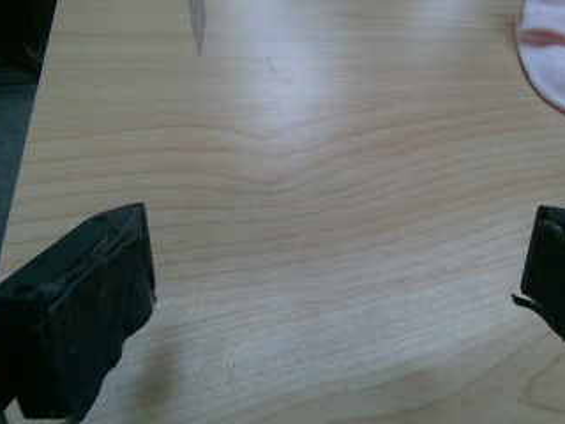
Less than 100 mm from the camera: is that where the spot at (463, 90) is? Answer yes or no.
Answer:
no
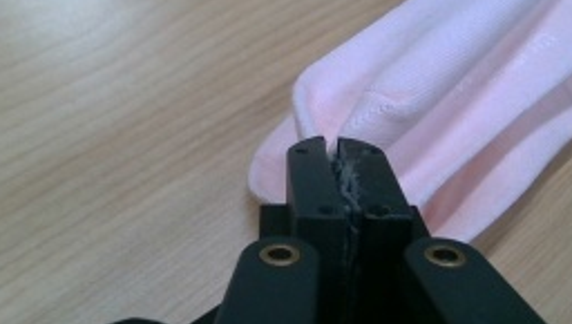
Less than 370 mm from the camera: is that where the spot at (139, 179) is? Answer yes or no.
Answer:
yes
